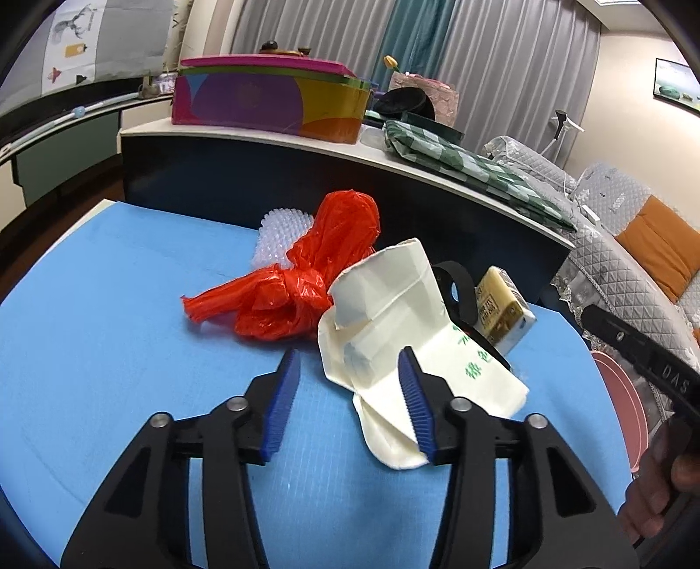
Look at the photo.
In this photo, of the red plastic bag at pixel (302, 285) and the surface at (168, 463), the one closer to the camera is the surface at (168, 463).
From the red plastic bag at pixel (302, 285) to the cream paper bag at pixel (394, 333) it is 6.2 cm.
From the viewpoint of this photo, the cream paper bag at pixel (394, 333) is 15.8 cm away.
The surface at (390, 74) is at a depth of 147.4 cm.
